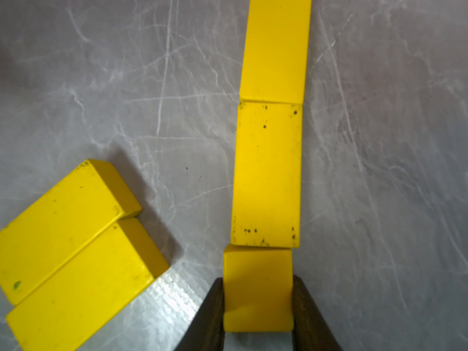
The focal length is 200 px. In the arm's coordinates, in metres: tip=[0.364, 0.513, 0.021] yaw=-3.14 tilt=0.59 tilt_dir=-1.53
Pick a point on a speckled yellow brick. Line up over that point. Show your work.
Speckled yellow brick: at (267, 173)
Spot straight below the gripper: (260, 289)
Offset right in the picture ~ 0.003 m
Offset up in the picture ~ 0.050 m
Picture right, in the arm's axes = (cos(yaw), sin(yaw)) = (cos(-3.14), sin(-3.14)) = (-1.000, -0.002)
Picture up, in the arm's axes = (-sin(yaw), cos(yaw)) = (0.002, -1.000)
Move = offset right * picture right + offset up * picture up = 0.003 * (-1.000, -0.002) + 0.050 * (0.002, -1.000) = (-0.003, -0.050) m
New position = tip + move = (0.364, 0.513) + (-0.003, -0.050) = (0.361, 0.463) m
Distance to move = sqrt((-0.003)**2 + (-0.050)**2) = 0.050 m
Lined up already (within 0.02 m)? 0.050 >= 0.02, so no
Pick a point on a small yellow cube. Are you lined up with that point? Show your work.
Small yellow cube: at (258, 279)
Spot straight below the gripper: (260, 289)
Offset right in the picture ~ -0.001 m
Offset up in the picture ~ 0.007 m
Picture right, in the arm's axes = (cos(yaw), sin(yaw)) = (cos(-3.14), sin(-3.14)) = (-1.000, -0.002)
Picture up, in the arm's axes = (-sin(yaw), cos(yaw)) = (0.002, -1.000)
Move = offset right * picture right + offset up * picture up = -0.001 * (-1.000, -0.002) + 0.007 * (0.002, -1.000) = (0.001, -0.007) m
New position = tip + move = (0.364, 0.513) + (0.001, -0.007) = (0.365, 0.506) m
Distance to move = sqrt(0.001**2 + (-0.007)**2) = 0.007 m
Lined up (within 0.02 m)? 0.007 < 0.02, so yes
